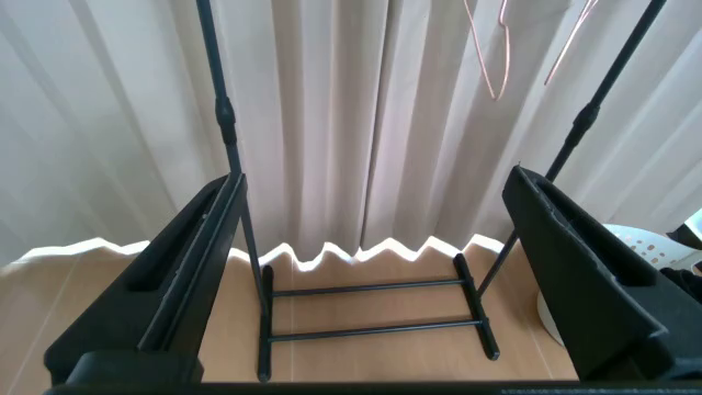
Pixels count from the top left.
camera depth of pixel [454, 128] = 1.04 m
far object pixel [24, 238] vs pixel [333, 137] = pixel [24, 238]
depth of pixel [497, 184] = 1.20 m
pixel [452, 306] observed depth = 1.32 m
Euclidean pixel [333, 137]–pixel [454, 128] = 0.35 m
